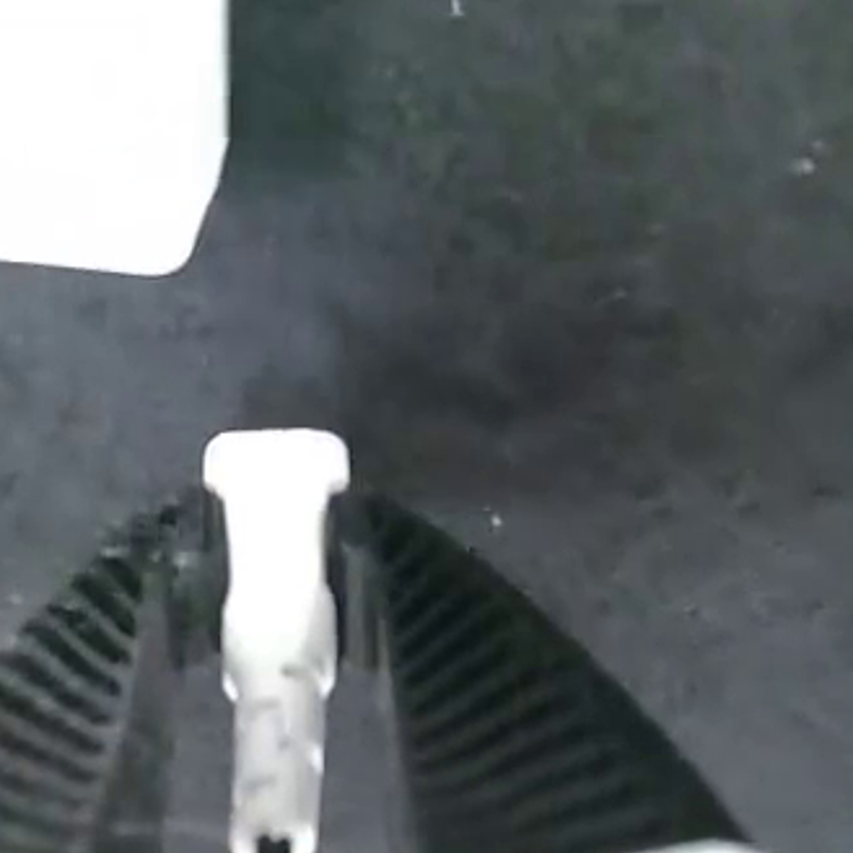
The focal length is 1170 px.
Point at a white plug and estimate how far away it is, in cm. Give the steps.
Position in the image: (273, 478)
Edges: (276, 431), (276, 838)
Size in pixels = 838 - 431 = 407 px
True size: about 4.3 cm
Distance from the camera = focal length * true size / size in pixels = 1170 * 4.3 / 407 = 12.4 cm
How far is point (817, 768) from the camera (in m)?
0.173
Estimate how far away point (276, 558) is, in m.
0.126
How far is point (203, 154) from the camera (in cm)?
9.8
